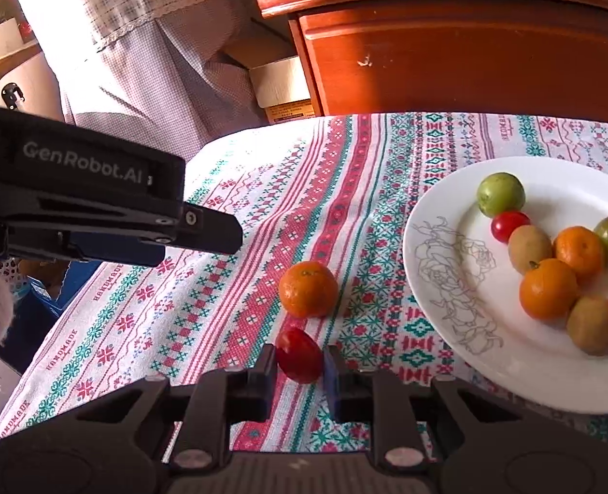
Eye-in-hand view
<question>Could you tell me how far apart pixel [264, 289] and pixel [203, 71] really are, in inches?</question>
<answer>15.9 in</answer>
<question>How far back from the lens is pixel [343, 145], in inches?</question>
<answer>13.4 in</answer>
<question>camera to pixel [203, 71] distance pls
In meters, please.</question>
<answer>0.478 m</answer>
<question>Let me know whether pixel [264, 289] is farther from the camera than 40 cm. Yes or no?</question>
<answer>No</answer>
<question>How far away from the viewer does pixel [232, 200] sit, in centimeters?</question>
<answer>32.1 cm</answer>
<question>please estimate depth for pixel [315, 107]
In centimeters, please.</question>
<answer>40.0 cm</answer>
